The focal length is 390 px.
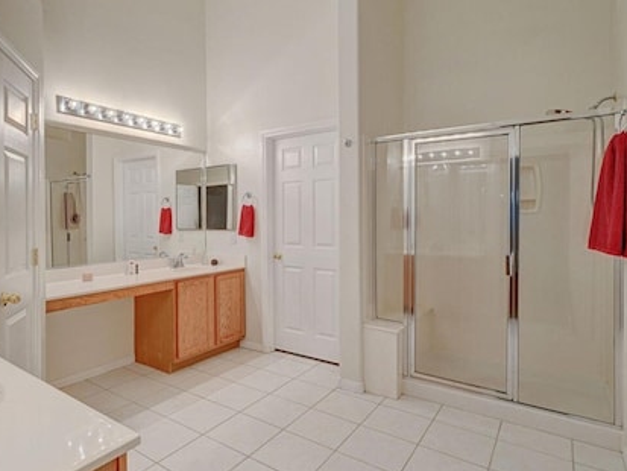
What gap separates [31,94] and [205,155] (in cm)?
206

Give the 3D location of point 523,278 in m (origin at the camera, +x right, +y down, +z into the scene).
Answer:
(1.50, 0.31, 3.28)

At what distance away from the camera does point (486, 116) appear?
11.3 ft

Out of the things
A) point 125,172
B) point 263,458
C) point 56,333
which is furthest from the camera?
point 125,172

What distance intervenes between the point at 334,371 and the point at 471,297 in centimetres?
128

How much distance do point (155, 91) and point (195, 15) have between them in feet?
3.46

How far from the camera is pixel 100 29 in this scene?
279cm

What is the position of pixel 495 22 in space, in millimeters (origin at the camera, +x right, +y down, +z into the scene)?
(1406, -1717, 3372)

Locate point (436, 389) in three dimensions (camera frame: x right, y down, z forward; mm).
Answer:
(801, 1051, 2978)

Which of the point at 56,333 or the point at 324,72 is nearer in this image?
the point at 56,333

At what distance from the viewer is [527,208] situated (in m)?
3.29

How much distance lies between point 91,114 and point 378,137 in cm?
223

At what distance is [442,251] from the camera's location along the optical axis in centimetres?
351

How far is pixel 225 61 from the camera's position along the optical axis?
3.80 meters

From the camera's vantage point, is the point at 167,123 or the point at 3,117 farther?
the point at 167,123

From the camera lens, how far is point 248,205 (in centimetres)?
370

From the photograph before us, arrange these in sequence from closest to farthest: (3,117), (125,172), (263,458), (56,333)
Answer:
(3,117) → (263,458) → (56,333) → (125,172)

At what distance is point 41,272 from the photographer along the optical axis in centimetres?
207

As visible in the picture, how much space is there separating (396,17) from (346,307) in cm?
255

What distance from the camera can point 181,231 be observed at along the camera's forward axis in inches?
149

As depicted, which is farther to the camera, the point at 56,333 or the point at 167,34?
the point at 167,34

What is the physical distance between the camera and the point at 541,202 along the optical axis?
328 cm

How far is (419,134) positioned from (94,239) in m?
2.62
